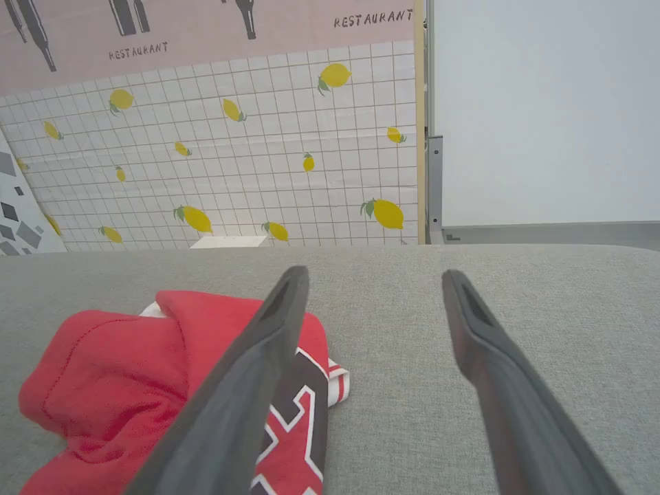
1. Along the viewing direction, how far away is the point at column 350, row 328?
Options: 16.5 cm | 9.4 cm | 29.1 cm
29.1 cm
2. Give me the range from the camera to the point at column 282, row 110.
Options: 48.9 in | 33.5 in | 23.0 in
33.5 in
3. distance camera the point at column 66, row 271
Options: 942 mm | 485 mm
485 mm
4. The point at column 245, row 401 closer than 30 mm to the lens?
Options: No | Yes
No
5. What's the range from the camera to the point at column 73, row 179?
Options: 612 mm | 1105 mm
1105 mm
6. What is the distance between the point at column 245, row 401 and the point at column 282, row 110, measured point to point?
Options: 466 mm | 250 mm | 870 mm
870 mm
